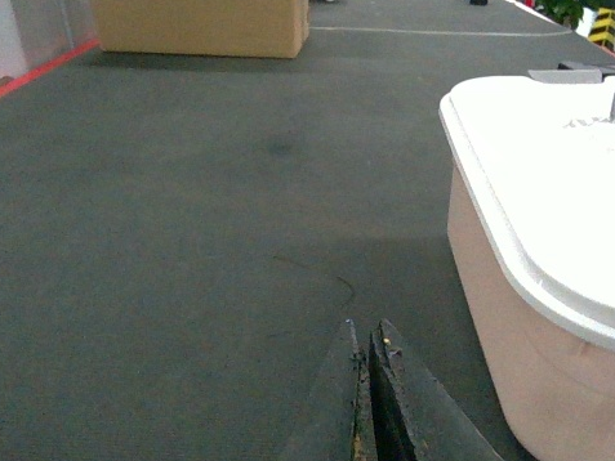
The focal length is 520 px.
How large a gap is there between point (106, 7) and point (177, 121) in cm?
49.9

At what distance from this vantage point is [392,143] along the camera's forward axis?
0.76 m

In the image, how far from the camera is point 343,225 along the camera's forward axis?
555 mm

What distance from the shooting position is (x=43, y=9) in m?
1.13

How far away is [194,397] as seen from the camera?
36.6 centimetres

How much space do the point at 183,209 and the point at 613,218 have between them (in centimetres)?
44.0

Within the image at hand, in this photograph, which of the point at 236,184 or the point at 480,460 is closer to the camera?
the point at 480,460

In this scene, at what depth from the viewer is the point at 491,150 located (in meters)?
0.34

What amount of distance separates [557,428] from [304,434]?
26.4 cm

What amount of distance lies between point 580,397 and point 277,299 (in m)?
0.26

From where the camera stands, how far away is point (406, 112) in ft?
2.85

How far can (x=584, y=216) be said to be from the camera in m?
0.27

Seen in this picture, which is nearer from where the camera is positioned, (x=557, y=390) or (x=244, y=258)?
(x=557, y=390)

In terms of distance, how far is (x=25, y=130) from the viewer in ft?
2.63

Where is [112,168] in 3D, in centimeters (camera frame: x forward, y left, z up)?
(68.8, 25.7, 8.3)

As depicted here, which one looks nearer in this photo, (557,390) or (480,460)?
(480,460)

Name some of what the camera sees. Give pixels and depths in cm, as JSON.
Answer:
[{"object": "box", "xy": [542, 343], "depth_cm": 26.5}]

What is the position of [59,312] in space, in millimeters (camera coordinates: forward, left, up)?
(442, 209, -69)
